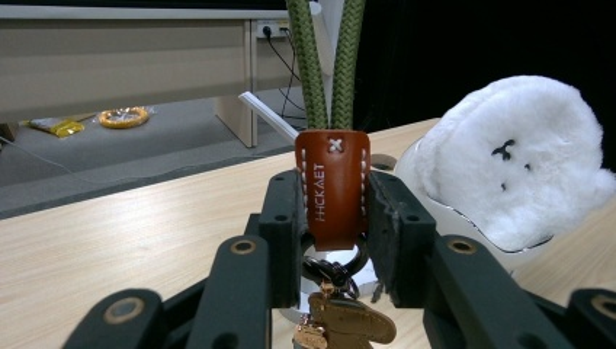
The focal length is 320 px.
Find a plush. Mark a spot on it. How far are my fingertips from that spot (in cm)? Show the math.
Where the fingertips would meet: at (334, 195), depth ≈ 11.4 cm
Plush: at (506, 165), depth ≈ 24.1 cm
Ahead = object depth − fingertip depth = 24.1 − 11.4 = 12.7 cm
Right of the fingertips ≈ 14.3 cm
Down from the fingertips ≈ -1.5 cm
Total distance = √(ahead² + right² + down²) = √(12.7² + 14.3² + (-1.5)²) = 19.2 cm
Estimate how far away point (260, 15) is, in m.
1.41
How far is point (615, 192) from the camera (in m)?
0.24
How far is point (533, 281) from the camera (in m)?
0.29
